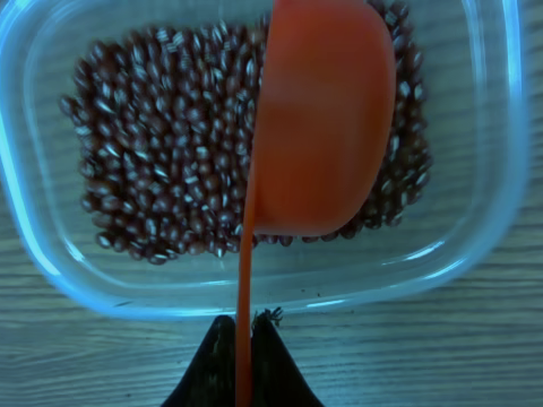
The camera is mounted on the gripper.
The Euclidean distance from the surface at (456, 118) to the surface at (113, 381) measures 0.234 metres.
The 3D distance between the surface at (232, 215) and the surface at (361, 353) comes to 0.111 metres.
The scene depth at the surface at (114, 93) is 0.135 metres.
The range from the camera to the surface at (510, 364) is 0.192 metres.
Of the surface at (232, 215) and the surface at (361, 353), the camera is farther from the surface at (361, 353).
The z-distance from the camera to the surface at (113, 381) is 0.213 metres.
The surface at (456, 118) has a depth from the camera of 0.172 metres.
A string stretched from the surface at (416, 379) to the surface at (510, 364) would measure 0.046 metres.
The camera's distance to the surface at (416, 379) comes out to 0.197 metres.
